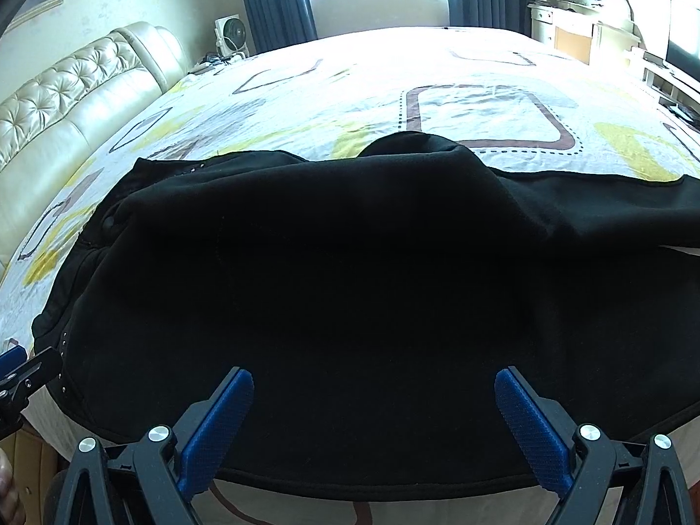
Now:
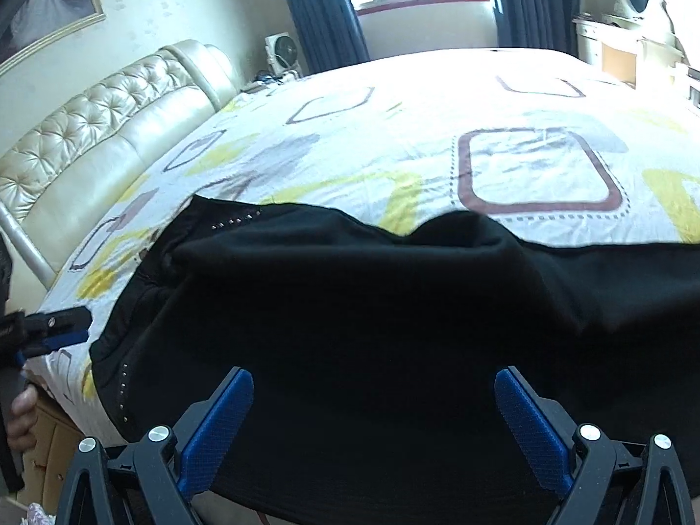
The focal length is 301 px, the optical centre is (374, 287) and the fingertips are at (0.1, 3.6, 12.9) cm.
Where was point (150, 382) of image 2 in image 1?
[93, 348]
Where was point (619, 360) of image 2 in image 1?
[593, 275]
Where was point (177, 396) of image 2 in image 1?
[123, 361]
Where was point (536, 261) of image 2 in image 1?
[493, 172]
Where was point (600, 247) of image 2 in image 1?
[557, 173]
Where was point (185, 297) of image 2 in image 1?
[127, 251]
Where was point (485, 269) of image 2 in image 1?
[444, 176]
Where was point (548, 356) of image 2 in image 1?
[519, 268]
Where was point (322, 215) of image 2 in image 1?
[267, 156]
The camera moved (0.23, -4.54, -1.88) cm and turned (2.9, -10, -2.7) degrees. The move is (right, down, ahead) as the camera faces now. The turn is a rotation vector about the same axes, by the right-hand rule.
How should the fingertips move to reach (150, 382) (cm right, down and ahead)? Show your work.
In image 1: (93, 348)
Lens distortion: too large to triangulate
Depth by eye ≈ 22.1 cm
Right of the camera ≈ -21.7 cm
Down from the camera ≈ 9.2 cm
From the fingertips = (right, down, depth) − fingertips = (-21.7, 9.2, 22.1) − (0.1, 3.6, 12.9) = (-21.8, 5.6, 9.2) cm
Is that point where the fingertips would close? no
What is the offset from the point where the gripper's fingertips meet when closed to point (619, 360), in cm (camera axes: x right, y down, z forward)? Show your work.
In image 1: (593, 275)
Lens distortion: too large to triangulate
Depth by eye ≈ 15.0 cm
Right of the camera ≈ 16.7 cm
Down from the camera ≈ 5.0 cm
From the fingertips = (right, down, depth) − fingertips = (16.7, 5.0, 15.0) − (0.1, 3.6, 12.9) = (16.6, 1.4, 2.1) cm
Is that point where the fingertips would close? no
